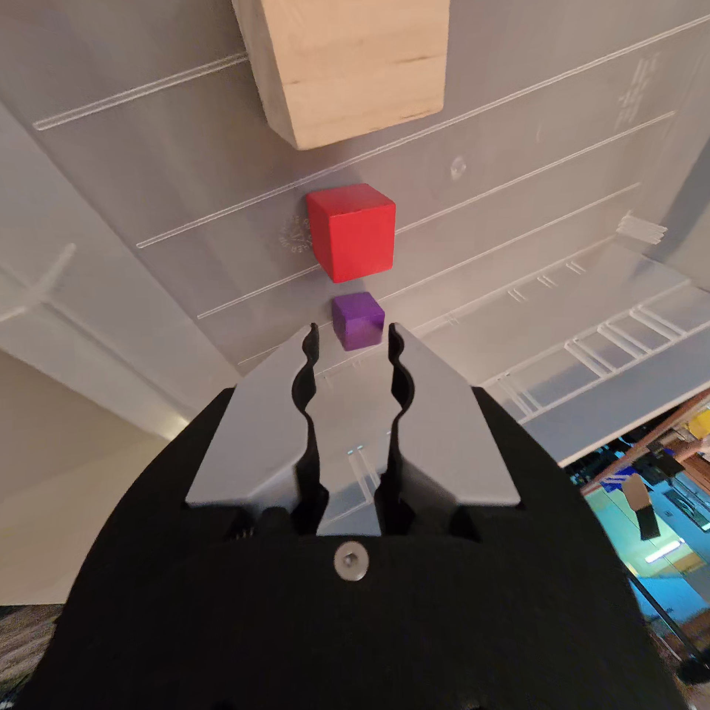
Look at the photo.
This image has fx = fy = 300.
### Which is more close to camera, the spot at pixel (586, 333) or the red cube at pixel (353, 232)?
The red cube at pixel (353, 232).

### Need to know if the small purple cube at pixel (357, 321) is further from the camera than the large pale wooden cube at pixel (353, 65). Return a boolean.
True

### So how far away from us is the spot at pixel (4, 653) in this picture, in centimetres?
195.1 centimetres.

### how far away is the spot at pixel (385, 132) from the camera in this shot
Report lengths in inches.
4.4 inches.

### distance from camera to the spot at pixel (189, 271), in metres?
0.117 metres.

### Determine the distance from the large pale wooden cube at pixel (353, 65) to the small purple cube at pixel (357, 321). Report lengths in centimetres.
8.8 centimetres.

